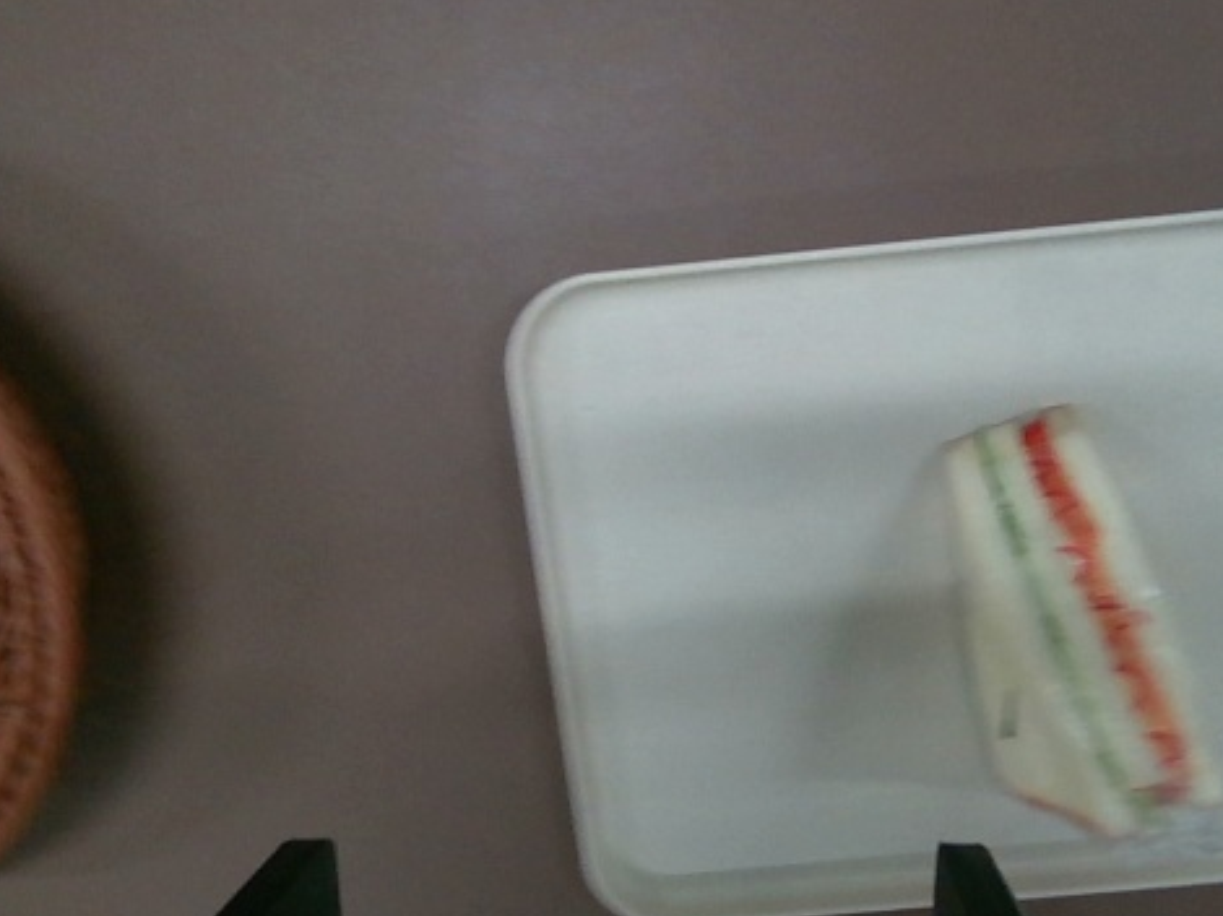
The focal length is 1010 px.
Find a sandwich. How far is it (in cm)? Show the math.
Pixel: (1075, 623)
Opposite edges: (1001, 426), (1124, 834)
Size in the image = √((1124 - 1001)² + (834 - 426)²) = 426 px
Real size ≈ 14.6 cm
Depth = focal length × real size / size in the image = 1010 × 14.6 / 426 = 34.6 cm
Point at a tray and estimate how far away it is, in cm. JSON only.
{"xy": [740, 571], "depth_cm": 38.9}
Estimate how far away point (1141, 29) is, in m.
0.334
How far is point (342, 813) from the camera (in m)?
0.421
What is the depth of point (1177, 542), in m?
0.382
